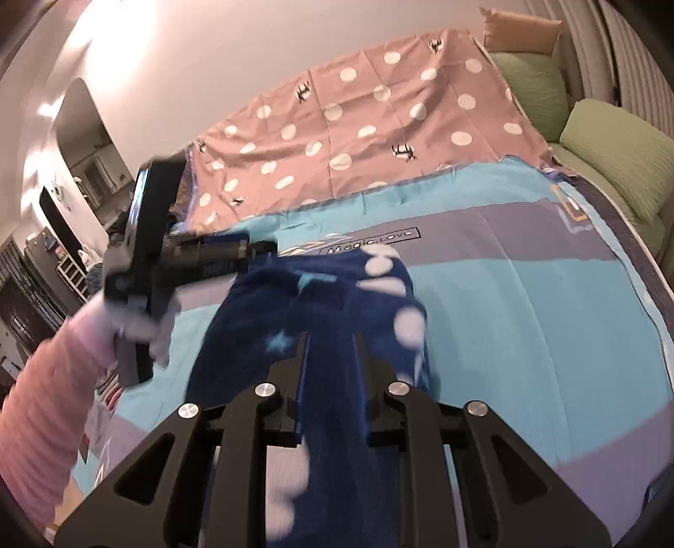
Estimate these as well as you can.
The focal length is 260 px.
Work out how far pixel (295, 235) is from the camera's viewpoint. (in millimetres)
about 681 mm
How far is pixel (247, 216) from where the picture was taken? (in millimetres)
about 794 mm
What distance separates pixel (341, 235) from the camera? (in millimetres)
about 469 mm
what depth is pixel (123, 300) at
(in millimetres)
about 143 mm
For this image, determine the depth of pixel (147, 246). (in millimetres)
about 150 mm
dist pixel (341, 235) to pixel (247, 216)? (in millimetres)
about 455 mm
